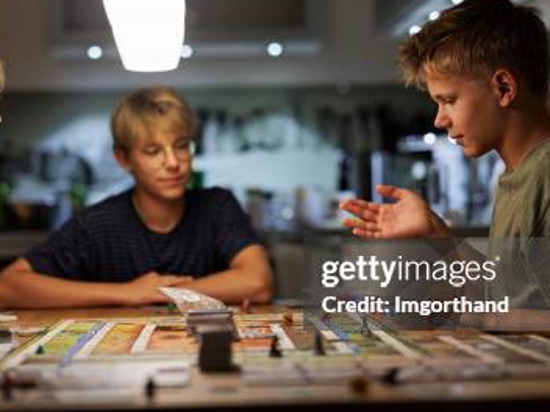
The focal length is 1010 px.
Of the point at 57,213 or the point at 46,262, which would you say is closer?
the point at 46,262

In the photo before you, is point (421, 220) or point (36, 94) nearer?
point (421, 220)

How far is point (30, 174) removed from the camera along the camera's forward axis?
14.5 feet

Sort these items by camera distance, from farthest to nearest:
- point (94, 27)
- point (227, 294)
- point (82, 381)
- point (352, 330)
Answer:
1. point (94, 27)
2. point (227, 294)
3. point (352, 330)
4. point (82, 381)

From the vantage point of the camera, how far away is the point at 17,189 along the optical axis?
440cm

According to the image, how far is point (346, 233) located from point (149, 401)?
250 centimetres

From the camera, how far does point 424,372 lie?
3.61ft

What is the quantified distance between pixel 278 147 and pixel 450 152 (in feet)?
2.85

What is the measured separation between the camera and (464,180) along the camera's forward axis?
3.79m

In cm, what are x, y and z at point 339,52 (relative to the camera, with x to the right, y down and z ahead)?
(28, -66, 436)

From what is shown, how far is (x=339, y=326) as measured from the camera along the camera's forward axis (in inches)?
58.4

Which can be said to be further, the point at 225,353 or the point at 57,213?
the point at 57,213

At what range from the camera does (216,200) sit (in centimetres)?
235

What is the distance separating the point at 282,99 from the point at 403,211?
117 inches

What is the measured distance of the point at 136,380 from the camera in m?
1.09

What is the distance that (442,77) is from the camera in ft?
5.35

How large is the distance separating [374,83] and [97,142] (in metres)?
1.25

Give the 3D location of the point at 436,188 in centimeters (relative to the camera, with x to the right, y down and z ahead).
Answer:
(62, -7, 393)

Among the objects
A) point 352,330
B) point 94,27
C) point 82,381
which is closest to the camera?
point 82,381

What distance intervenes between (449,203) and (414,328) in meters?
2.40

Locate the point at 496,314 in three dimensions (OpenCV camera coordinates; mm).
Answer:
(309, 152, 1438)

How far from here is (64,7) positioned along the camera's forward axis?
410 cm

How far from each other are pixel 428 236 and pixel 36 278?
91 cm
